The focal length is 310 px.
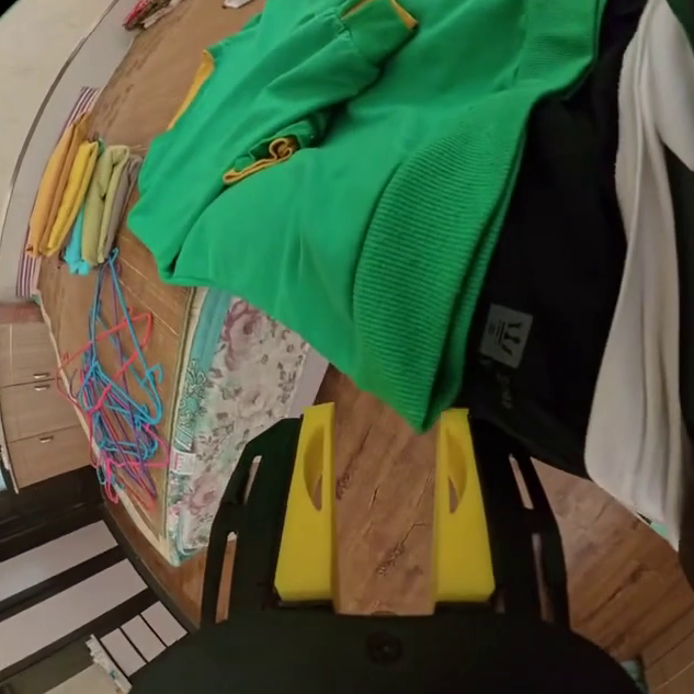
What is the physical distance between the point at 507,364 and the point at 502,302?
2.9 centimetres

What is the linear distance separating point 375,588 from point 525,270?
1223mm

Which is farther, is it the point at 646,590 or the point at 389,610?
the point at 389,610

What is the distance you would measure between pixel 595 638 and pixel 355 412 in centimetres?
120.1

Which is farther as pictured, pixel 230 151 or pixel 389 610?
pixel 389 610

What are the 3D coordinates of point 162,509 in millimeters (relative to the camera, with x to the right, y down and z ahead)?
(-377, 294, 500)

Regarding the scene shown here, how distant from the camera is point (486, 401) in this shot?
0.146 metres

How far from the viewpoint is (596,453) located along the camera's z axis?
10.8cm

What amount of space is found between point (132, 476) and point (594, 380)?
77.1 centimetres

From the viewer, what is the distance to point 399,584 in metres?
0.868

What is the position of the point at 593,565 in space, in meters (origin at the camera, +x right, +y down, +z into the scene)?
(0.709, 0.607, 0.548)

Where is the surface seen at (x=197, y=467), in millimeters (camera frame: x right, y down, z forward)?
(-277, 203, 501)

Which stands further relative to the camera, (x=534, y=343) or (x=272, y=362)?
(x=272, y=362)

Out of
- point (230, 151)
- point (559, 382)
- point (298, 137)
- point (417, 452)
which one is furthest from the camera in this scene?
point (417, 452)

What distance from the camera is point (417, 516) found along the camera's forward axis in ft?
2.716

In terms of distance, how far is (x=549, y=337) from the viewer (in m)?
0.115

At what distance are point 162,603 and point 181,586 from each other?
498 millimetres

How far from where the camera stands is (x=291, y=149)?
277mm

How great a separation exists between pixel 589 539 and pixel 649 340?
908mm

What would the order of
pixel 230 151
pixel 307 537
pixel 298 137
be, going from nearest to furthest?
pixel 307 537 → pixel 298 137 → pixel 230 151

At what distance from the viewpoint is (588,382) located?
106 mm

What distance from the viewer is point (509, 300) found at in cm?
12.5

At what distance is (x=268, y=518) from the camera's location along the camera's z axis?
7.4 centimetres
